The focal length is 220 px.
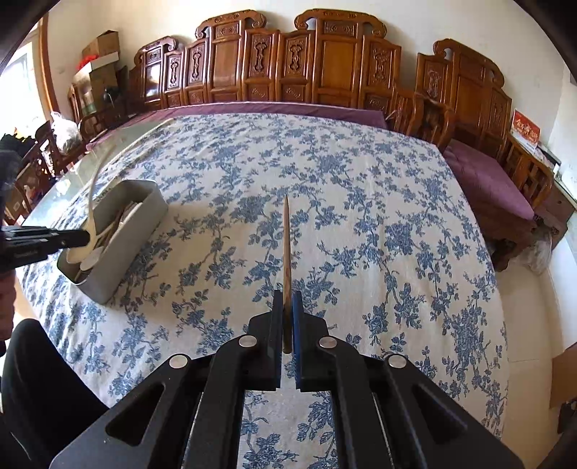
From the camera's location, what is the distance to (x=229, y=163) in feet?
1.37

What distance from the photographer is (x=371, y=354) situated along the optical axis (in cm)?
19.7

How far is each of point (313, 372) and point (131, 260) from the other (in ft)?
1.03

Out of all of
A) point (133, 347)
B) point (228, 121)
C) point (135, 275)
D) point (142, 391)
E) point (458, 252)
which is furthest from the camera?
point (228, 121)

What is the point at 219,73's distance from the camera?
1095 mm

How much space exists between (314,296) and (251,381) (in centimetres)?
18.5

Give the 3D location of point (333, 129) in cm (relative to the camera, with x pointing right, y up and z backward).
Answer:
(13.0, 31.8, -55.3)

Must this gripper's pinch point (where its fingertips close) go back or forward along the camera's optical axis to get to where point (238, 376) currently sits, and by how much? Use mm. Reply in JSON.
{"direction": "back", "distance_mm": 69}

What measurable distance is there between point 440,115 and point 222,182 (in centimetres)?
80.9

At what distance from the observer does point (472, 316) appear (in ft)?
0.69

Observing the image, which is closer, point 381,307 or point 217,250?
point 381,307

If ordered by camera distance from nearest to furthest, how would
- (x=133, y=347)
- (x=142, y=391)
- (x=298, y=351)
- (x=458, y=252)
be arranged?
(x=142, y=391)
(x=298, y=351)
(x=133, y=347)
(x=458, y=252)

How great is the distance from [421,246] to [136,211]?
1.371 ft

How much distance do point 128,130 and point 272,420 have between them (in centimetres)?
113.9

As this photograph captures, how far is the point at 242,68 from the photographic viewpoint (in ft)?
3.45

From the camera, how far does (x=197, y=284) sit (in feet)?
0.83

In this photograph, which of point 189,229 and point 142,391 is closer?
point 142,391

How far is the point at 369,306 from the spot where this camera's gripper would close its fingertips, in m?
0.14

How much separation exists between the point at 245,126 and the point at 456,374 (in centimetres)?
71.0

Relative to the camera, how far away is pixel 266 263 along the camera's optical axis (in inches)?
10.74

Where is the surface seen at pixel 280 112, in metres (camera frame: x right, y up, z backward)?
(-0.036, 0.653, -0.976)

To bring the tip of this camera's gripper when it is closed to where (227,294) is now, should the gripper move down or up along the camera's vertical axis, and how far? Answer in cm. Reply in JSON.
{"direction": "down", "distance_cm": 2.2}

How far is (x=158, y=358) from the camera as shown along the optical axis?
19.0cm

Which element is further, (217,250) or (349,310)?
(217,250)

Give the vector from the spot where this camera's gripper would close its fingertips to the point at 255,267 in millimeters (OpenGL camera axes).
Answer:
(-40, 7, -140)

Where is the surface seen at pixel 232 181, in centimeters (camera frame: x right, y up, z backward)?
(-10.0, 11.3, -38.6)

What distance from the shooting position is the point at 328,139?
1.662 feet
